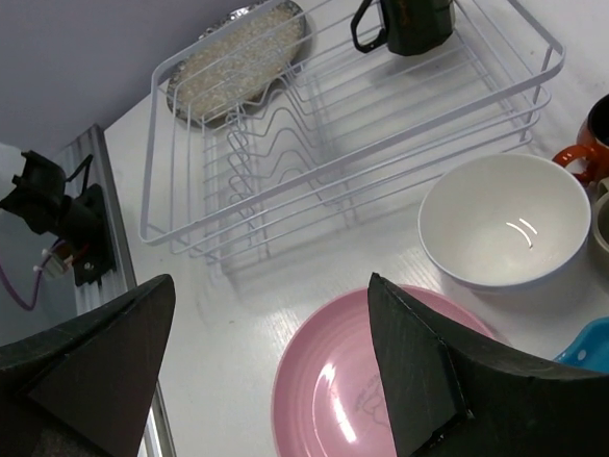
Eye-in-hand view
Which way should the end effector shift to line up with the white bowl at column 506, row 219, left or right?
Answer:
right
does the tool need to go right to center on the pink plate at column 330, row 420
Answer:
Yes
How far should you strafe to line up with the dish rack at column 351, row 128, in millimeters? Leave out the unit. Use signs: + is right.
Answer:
86
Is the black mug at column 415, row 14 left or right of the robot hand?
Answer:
right
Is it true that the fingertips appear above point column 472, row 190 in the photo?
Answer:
No
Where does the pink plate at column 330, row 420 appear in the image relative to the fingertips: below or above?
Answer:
Below
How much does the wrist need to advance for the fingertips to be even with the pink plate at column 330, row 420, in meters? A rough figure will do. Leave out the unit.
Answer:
0.02
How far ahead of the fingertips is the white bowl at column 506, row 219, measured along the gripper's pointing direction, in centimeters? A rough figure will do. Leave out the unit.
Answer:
16
